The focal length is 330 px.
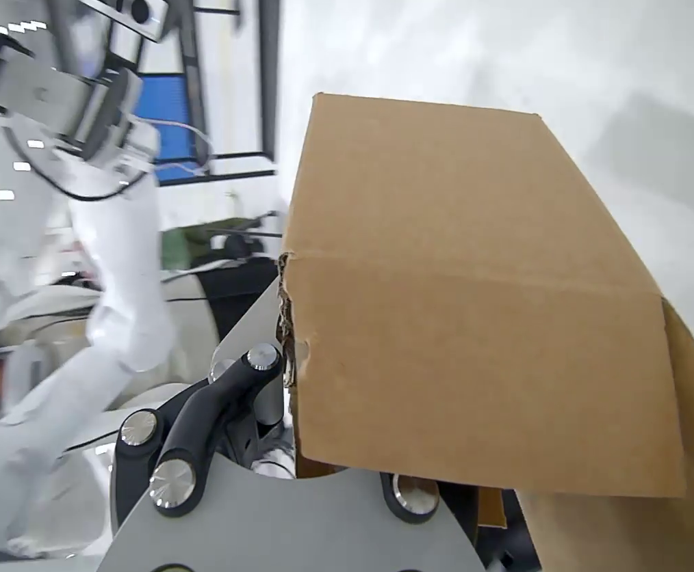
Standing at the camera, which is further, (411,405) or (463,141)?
(463,141)

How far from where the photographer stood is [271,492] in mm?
57

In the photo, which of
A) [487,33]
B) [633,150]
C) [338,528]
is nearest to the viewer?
[338,528]

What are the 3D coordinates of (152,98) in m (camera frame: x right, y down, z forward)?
(-1.439, -1.369, 2.179)

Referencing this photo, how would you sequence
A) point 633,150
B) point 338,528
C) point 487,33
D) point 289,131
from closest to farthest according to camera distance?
1. point 338,528
2. point 633,150
3. point 487,33
4. point 289,131

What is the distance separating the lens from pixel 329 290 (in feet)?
0.203

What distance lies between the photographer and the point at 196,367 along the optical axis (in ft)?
2.403

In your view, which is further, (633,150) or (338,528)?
(633,150)

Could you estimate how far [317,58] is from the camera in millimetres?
386

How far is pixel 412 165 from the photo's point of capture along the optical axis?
0.280 feet

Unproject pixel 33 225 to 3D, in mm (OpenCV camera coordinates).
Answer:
(-3823, -710, 3491)

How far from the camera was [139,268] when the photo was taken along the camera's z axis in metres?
0.435

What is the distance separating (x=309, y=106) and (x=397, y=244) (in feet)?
1.444

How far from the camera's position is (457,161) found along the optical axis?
0.089 meters

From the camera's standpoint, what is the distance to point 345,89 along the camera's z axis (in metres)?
0.356

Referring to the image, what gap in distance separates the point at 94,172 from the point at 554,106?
0.407 meters

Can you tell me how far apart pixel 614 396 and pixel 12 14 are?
574.0 centimetres

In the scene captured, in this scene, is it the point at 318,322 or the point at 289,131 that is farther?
the point at 289,131

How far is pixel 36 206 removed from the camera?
11.511 feet

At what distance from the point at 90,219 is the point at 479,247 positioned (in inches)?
17.72

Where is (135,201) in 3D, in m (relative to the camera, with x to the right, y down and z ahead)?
(-0.259, -0.100, 0.368)

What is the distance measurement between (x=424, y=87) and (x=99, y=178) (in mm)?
337

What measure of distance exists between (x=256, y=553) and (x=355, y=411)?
26 mm
